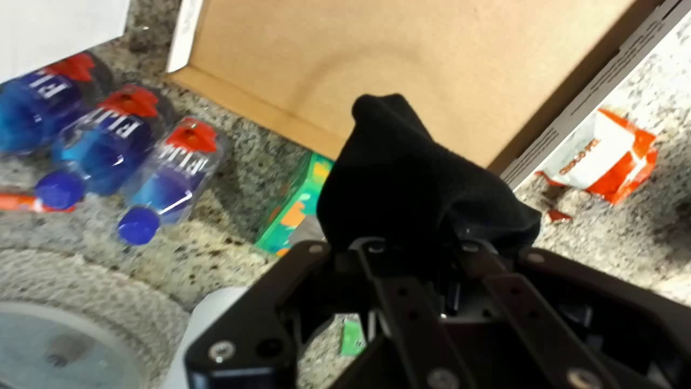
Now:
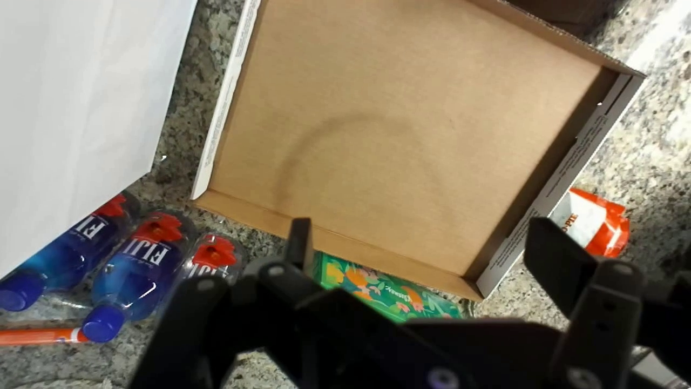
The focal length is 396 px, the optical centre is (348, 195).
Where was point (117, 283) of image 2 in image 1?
[79, 152]
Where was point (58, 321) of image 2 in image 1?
[21, 188]
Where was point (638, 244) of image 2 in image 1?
[659, 182]
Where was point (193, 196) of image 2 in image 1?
[169, 69]
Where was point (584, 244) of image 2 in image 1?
[598, 175]
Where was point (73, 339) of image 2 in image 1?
[37, 208]
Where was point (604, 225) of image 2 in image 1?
[629, 153]
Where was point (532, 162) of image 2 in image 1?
[562, 73]
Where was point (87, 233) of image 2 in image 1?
[44, 92]
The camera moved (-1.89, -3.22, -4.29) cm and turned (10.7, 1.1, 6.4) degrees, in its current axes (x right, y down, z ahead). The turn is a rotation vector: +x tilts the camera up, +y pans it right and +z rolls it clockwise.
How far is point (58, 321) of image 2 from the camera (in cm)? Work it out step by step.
Same point in image 1: (21, 188)
Lens distortion: small
Without the rotation = (21, 188) rotated by (-10.7, -1.1, -6.4) degrees = (6, 302)
Parallax in x = 6 − 58 = -52 px
Pixels from centre = 6 − 348 = -342 px
Depth = (focal length × move right − pixels from centre × move ahead) / parallax = (396 × (-1.89) − (-342) × (-4.29)) / (-52) = (-748.44 − 1467.18) / (-52) = -2215.62 / (-52) = 42.6 cm
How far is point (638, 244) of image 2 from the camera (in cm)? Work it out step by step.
Same point in image 1: (659, 182)
Lens distortion: small
Without the rotation = (659, 182) rotated by (-10.7, -1.1, -6.4) degrees = (649, 222)
Parallax in y = 222 − 244 = -22 px
Pixels from centre = 222 − 195 = 27 px
Depth = (focal length × move down − pixels from centre × move ahead) / parallax = (396 × (-3.22) − 27 × (-4.29)) / (-22) = (-1275.12 − (-115.83)) / (-22) = -1159.29 / (-22) = 52.7 cm
